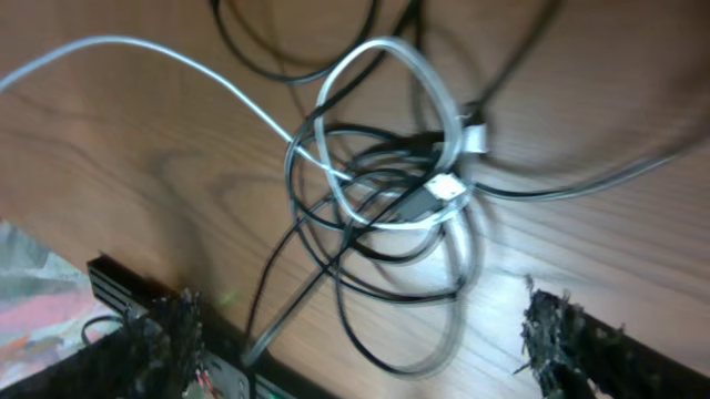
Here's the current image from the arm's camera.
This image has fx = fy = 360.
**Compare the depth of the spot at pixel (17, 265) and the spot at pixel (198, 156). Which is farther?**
the spot at pixel (17, 265)

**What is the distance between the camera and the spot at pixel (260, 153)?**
284 millimetres

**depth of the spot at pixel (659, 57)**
152 millimetres

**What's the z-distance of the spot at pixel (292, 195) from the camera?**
281 millimetres

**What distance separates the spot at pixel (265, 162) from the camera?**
285 millimetres

